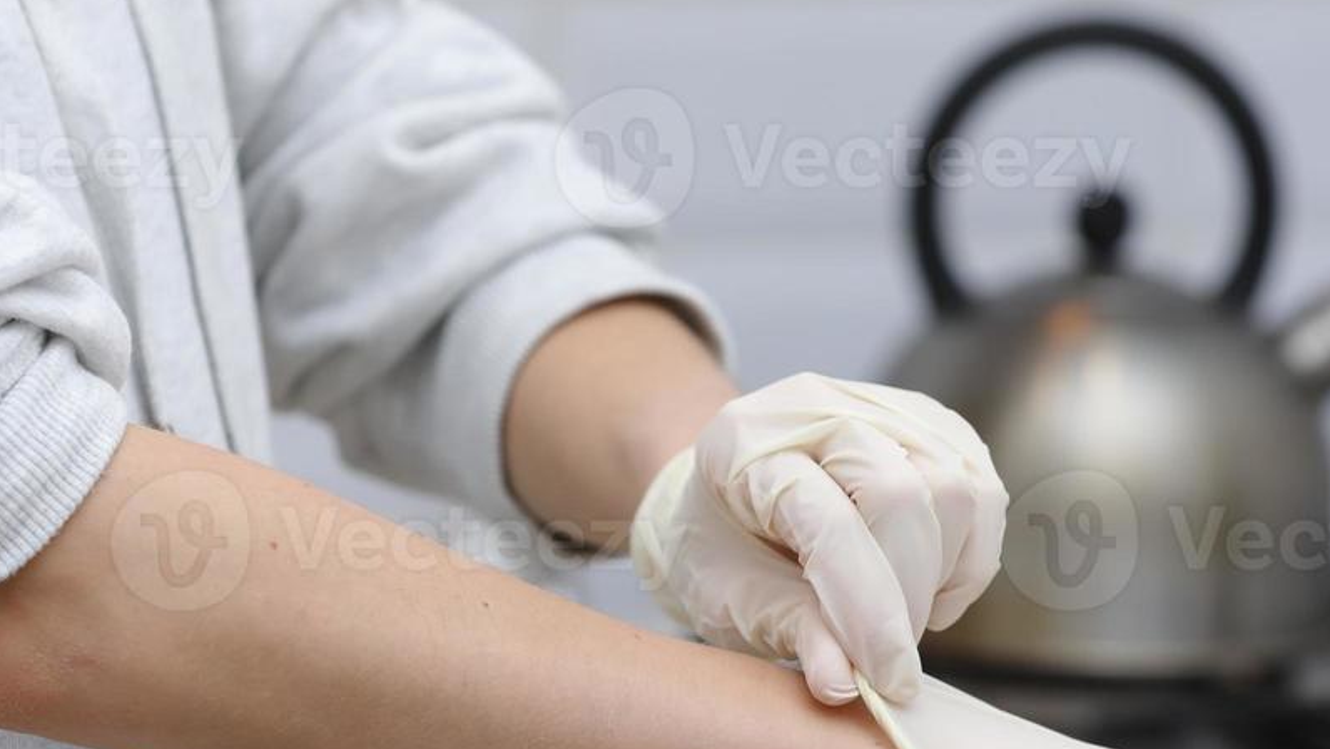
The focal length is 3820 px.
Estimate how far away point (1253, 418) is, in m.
1.441
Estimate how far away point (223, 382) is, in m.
0.983
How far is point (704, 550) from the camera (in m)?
0.958
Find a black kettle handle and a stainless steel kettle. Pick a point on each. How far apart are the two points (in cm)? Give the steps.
Black kettle handle: pixel (1096, 37), depth ≈ 147.5 cm
Stainless steel kettle: pixel (1153, 413), depth ≈ 142.7 cm
Gap in the image plane ≈ 14.8 cm
Depth gap = 147.5 − 142.7 = 4.8 cm
Distance = √(gap in the image plane² + depth gap²) = √(14.8² + 4.8²) = 15.6 cm
